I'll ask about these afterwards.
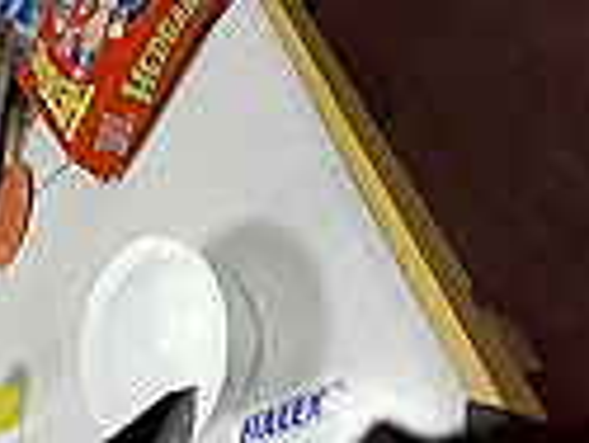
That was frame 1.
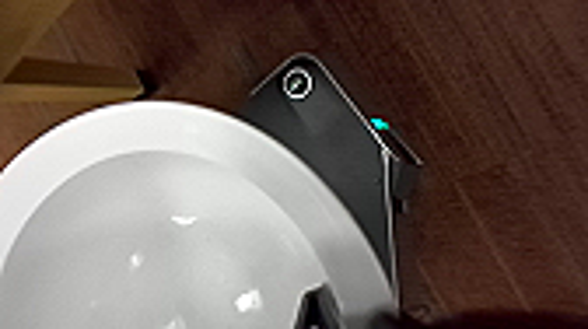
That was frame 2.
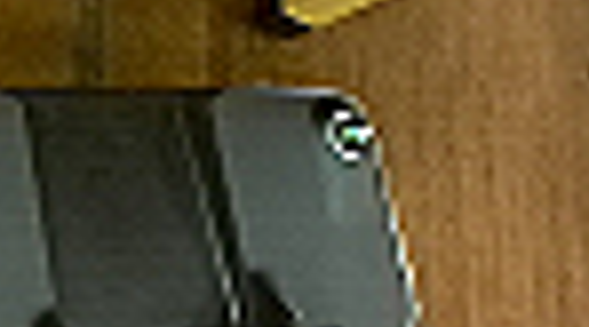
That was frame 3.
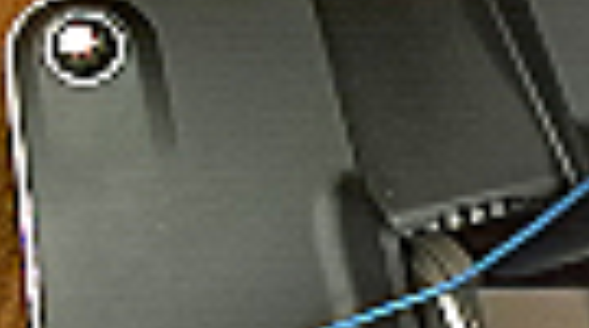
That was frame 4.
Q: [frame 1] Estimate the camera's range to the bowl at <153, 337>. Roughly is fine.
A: 33 centimeters
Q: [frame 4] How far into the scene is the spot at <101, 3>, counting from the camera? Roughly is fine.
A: 45 centimeters
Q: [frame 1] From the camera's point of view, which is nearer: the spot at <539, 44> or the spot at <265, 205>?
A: The spot at <265, 205>
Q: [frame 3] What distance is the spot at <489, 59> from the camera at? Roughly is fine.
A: 156 centimeters
